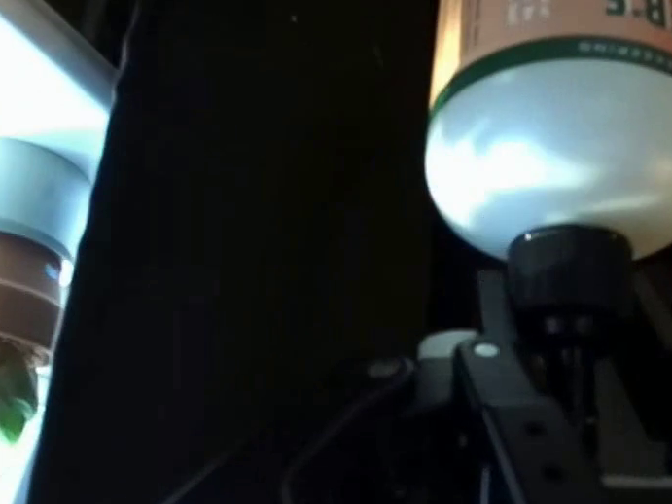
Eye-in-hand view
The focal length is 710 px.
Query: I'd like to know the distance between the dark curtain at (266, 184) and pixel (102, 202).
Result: Roughly 0.052 meters.
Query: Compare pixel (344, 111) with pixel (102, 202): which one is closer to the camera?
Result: Pixel (102, 202).
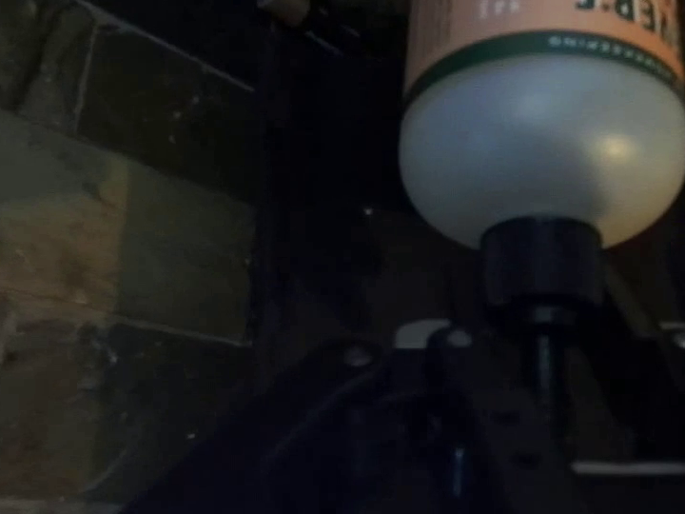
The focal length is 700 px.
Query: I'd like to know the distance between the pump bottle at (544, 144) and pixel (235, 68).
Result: Roughly 0.149 meters.
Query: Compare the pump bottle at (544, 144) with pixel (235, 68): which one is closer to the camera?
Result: The pump bottle at (544, 144).
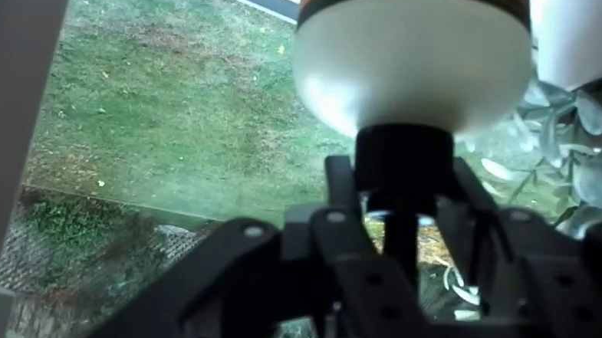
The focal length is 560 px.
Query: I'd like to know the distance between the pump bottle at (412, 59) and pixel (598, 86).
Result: Roughly 0.101 meters.
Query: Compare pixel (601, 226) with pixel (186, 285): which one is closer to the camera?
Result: Pixel (186, 285).
